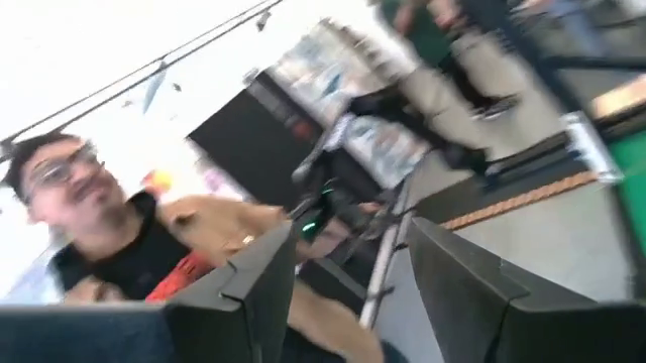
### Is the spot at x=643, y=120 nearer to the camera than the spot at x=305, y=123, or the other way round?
spot at x=643, y=120

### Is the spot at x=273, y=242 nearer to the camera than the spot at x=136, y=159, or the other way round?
spot at x=273, y=242

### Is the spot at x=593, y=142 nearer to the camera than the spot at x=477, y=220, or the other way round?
spot at x=593, y=142

